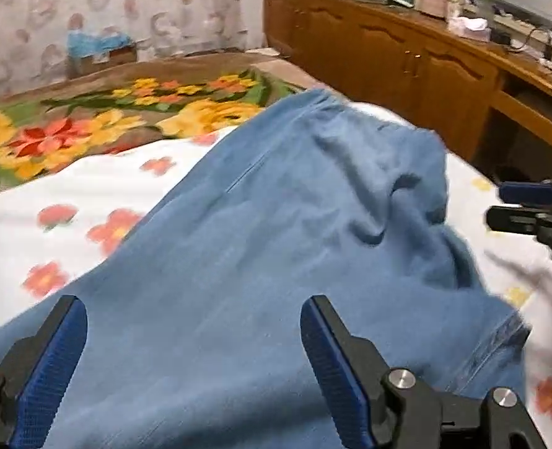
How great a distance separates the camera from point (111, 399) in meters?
0.157

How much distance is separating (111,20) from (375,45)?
4.269 ft

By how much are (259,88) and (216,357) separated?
44.54 inches

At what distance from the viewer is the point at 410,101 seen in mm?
1467

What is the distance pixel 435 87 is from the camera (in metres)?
1.331

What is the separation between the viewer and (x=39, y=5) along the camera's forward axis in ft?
4.458

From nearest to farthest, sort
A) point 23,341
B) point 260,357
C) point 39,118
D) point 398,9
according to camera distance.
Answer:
point 23,341
point 260,357
point 39,118
point 398,9

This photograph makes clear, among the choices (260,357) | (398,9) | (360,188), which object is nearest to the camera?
(260,357)

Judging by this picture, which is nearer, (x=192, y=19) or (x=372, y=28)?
(x=372, y=28)

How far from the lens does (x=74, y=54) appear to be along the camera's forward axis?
1536 millimetres

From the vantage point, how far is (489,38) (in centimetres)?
122.6

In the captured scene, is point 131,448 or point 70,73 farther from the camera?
point 70,73

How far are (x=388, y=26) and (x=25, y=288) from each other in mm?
1598

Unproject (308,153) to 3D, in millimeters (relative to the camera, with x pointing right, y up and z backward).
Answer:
(33, 67, -364)

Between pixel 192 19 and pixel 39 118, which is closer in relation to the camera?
pixel 39 118

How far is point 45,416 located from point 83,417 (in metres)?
0.093

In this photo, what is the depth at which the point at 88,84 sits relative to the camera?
3.665 ft

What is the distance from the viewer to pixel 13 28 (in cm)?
134.4

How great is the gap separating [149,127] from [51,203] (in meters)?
0.698

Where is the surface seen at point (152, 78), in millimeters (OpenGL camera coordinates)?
(-403, 495, -1179)

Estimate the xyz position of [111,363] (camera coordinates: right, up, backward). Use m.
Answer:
(-0.082, -0.073, -0.176)

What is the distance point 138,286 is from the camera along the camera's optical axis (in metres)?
0.212
